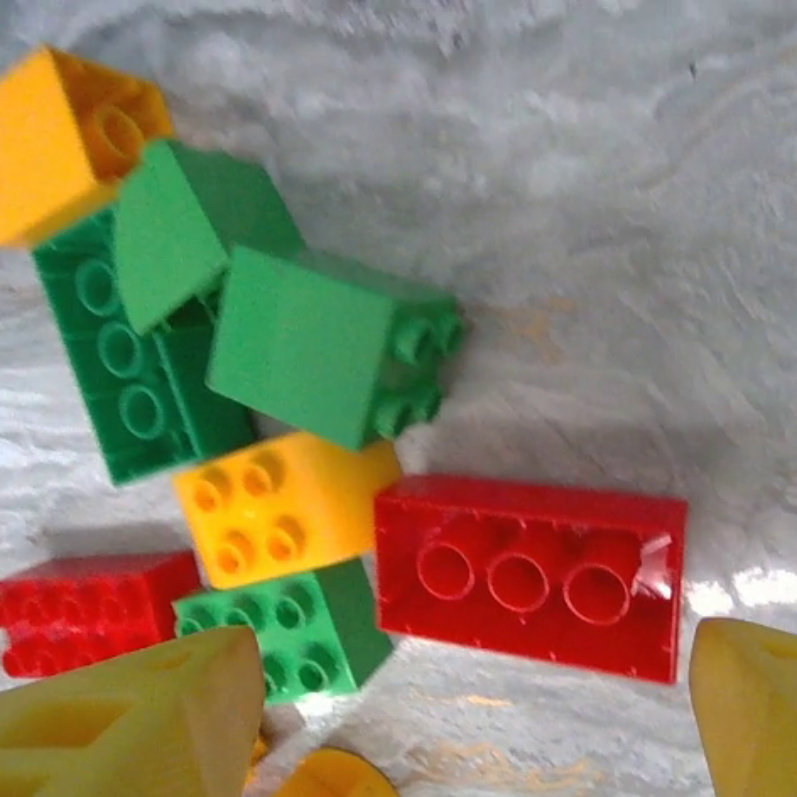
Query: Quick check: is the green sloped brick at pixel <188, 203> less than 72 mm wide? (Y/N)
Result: Y
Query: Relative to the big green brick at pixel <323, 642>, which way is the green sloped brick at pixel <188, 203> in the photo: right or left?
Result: left
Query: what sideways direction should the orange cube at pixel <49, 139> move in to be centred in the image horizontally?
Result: right
